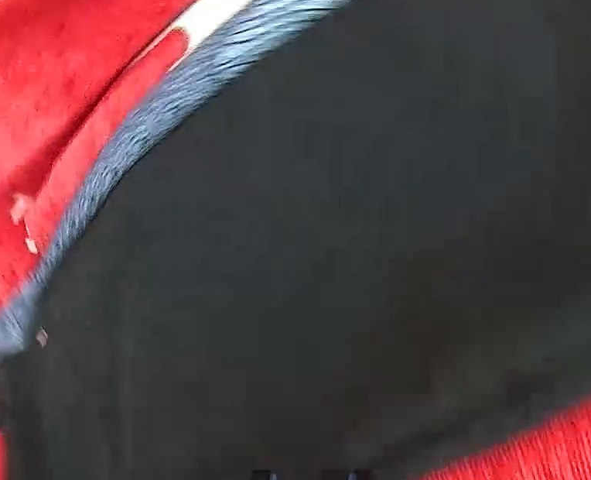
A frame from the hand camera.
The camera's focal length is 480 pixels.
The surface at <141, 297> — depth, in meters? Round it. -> roughly 0.17 meters
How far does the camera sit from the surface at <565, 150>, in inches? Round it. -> roughly 4 inches
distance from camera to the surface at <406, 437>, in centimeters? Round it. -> roughly 12 centimeters
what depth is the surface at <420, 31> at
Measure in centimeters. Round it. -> roughly 12 centimeters
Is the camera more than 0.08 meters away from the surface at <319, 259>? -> yes
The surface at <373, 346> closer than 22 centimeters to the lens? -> yes
